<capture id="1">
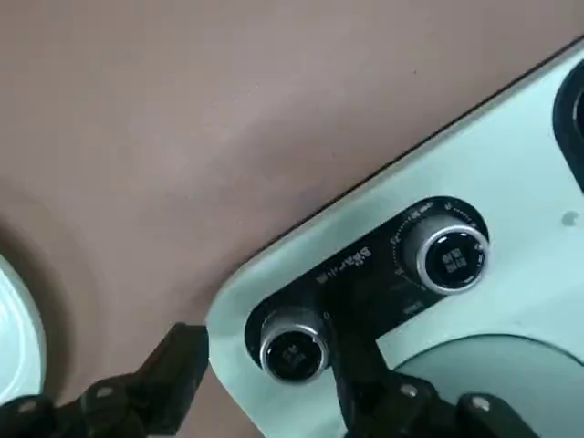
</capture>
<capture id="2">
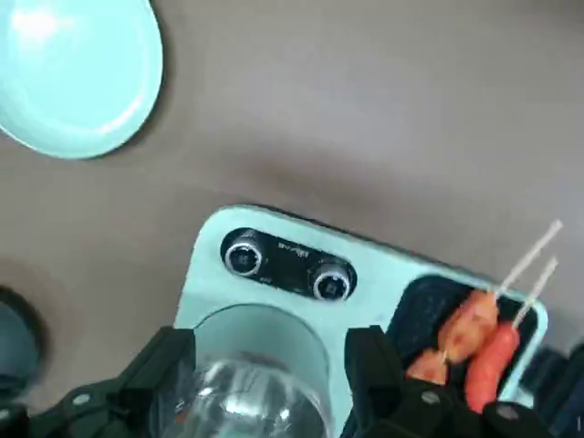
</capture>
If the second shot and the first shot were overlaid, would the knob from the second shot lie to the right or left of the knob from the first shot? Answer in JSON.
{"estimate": "left"}

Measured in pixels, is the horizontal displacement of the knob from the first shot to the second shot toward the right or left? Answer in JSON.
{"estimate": "left"}

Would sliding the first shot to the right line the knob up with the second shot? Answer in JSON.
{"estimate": "no"}

